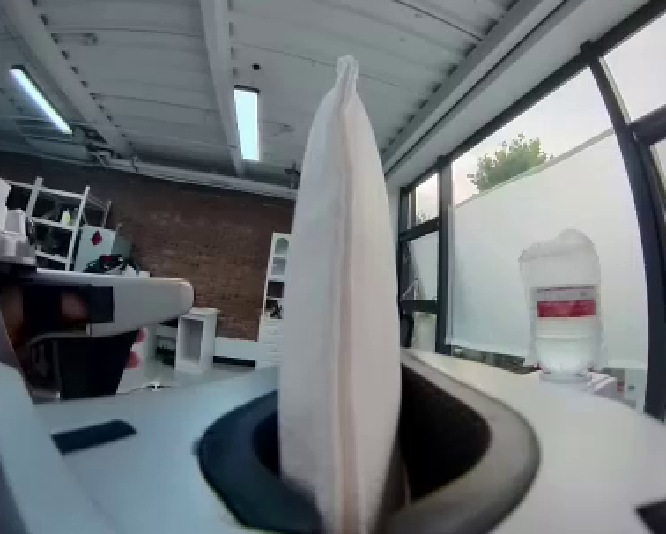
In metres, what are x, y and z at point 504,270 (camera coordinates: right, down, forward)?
(1.200, 0.059, 1.642)

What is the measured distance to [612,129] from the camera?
800 mm

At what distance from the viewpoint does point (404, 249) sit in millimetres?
3161

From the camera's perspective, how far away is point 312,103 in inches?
88.26

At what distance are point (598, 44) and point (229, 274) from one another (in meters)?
4.373

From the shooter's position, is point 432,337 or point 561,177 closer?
point 561,177

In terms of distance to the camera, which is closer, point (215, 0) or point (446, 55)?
point (215, 0)

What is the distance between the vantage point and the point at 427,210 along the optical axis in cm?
281.6

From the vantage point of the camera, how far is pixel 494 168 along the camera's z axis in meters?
1.755

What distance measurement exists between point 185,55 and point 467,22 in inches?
89.03

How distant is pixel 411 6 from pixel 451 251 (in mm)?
1981

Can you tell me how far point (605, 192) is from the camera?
0.901 m

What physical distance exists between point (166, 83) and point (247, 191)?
1.843m

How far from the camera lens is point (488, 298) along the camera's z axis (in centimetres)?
178.6

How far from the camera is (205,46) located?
1645mm

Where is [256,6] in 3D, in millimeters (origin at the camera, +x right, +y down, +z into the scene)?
(-593, -1678, 1252)

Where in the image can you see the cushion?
[337, 309]

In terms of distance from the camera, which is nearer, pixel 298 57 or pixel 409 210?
pixel 298 57
